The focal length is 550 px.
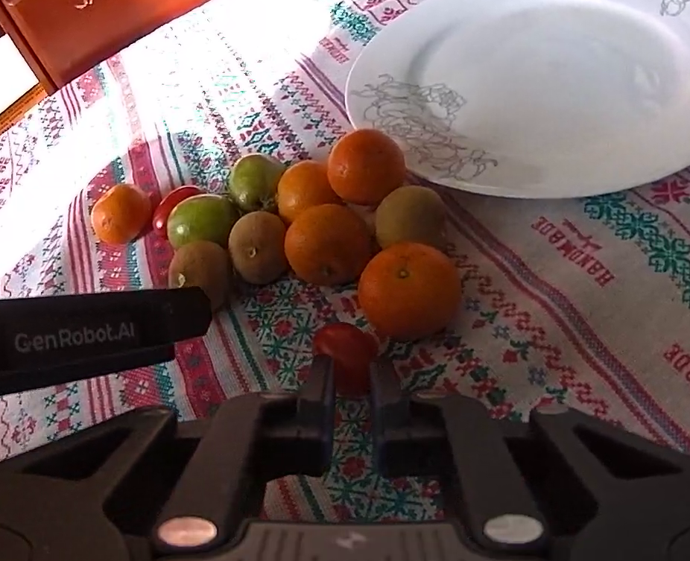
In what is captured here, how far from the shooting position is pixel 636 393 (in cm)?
14.5

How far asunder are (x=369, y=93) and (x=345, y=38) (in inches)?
3.60

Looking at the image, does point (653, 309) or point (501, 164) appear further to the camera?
point (501, 164)

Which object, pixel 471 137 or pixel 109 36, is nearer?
pixel 471 137

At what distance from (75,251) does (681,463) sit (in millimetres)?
291

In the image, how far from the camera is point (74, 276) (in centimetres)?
26.9

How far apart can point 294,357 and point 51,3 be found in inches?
14.81

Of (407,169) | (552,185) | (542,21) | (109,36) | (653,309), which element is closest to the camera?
(653,309)

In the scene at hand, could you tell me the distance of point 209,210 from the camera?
8.96 inches

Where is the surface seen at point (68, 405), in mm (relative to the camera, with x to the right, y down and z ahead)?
(-119, 56, 215)

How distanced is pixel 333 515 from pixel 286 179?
13.0 cm

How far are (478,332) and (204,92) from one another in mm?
246

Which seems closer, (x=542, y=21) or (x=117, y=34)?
(x=542, y=21)

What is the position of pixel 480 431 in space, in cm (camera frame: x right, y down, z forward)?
(2.1, 2.4, 8.4)

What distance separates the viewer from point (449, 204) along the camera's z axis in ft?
0.711

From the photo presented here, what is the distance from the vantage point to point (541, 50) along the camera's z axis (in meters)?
0.255

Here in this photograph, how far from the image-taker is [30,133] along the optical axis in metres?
0.389

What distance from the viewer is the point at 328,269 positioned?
0.648 feet

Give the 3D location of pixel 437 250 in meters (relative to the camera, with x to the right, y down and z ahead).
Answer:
(0.029, -0.009, 0.174)

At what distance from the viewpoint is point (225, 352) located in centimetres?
20.6

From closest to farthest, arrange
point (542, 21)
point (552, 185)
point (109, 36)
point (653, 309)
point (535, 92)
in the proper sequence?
point (653, 309) → point (552, 185) → point (535, 92) → point (542, 21) → point (109, 36)

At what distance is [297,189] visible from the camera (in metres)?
0.215

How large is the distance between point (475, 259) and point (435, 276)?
0.112 feet
